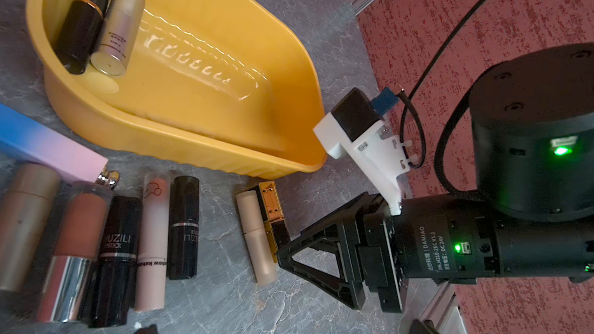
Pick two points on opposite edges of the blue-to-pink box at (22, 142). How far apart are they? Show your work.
Physical size ≈ 2.3 cm
Edge pixels: (15, 158), (34, 120)
Size in pixels = √((34 − 15)² + (158 − 120)²) = 42 px
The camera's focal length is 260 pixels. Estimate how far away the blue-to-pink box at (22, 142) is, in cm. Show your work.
Distance from the camera = focal length × physical size ÷ size in pixels = 260 × 2.3 ÷ 42 = 14.2 cm
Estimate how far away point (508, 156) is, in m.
0.124
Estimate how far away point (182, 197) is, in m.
0.208
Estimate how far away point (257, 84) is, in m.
0.330
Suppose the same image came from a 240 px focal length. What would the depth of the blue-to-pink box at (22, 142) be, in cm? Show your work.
Distance from the camera = focal length × physical size ÷ size in pixels = 240 × 2.3 ÷ 42 = 13.1 cm
